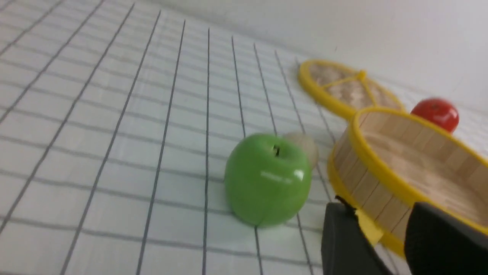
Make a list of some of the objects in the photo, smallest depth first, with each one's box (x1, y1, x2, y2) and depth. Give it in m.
1. green apple: [224, 134, 311, 226]; 0.282 m
2. yellow-rimmed round basket: [327, 108, 488, 257]; 0.452 m
3. red tomato: [411, 98, 459, 133]; 0.583 m
4. yellow-rimmed round basket: [298, 60, 404, 120]; 0.623 m

